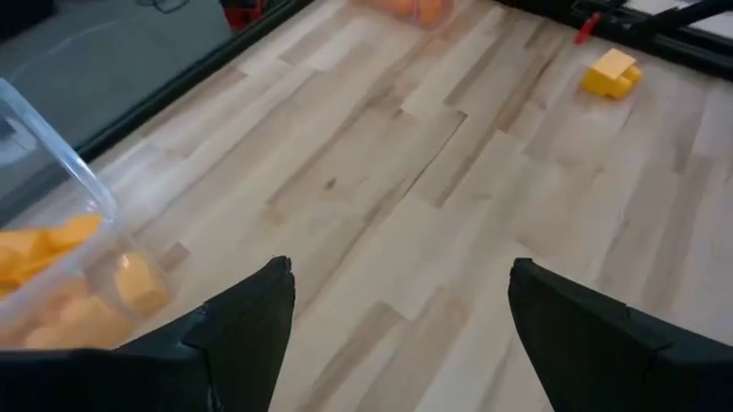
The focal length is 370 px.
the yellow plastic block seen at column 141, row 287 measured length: 6 centimeters.
